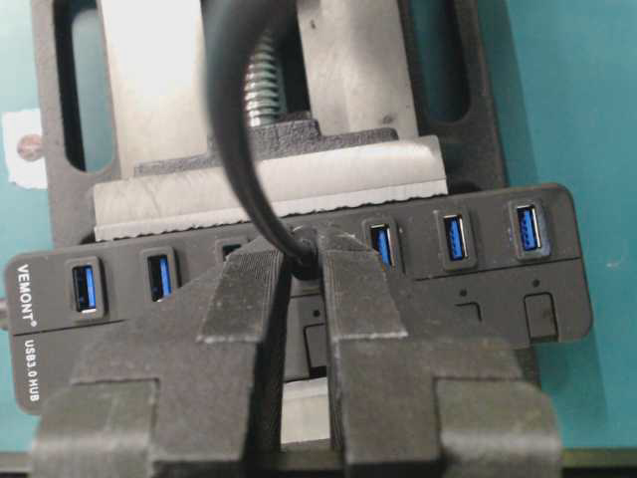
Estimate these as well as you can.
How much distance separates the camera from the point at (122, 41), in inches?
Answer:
roughly 8.4 in
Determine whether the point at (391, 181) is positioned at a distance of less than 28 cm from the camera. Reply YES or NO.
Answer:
YES
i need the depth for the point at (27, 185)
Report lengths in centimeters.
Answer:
roughly 23.9 cm
